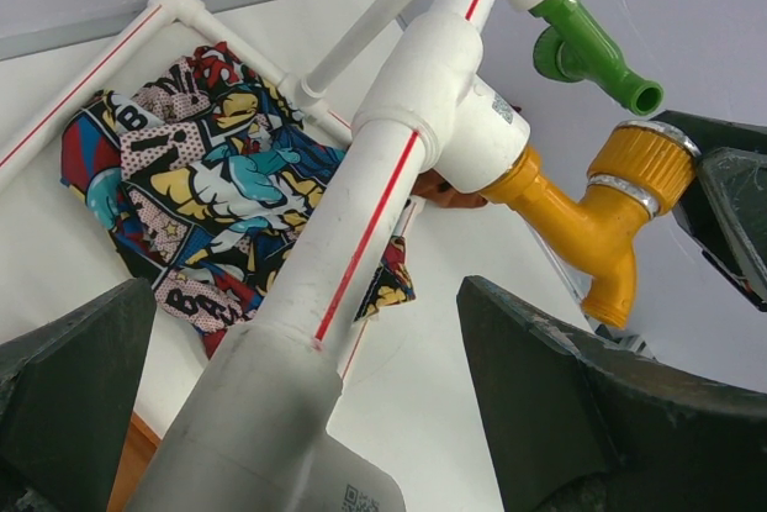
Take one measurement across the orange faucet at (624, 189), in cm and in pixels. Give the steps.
Physical span ≈ 7.3 cm
Edge pixels: (557, 253), (683, 135)
Apparent span = sqrt((683 - 557)^2 + (253 - 135)^2) = 173 px
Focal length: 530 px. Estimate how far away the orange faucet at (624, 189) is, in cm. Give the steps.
Distance = focal length * physical span / apparent span = 530 * 7.3 / 173 = 22.4 cm
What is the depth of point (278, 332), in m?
0.130
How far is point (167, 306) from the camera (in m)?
0.505
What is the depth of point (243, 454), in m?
0.115
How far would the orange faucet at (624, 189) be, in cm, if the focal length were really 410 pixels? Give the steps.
Distance = focal length * physical span / apparent span = 410 * 7.3 / 173 = 17.3 cm
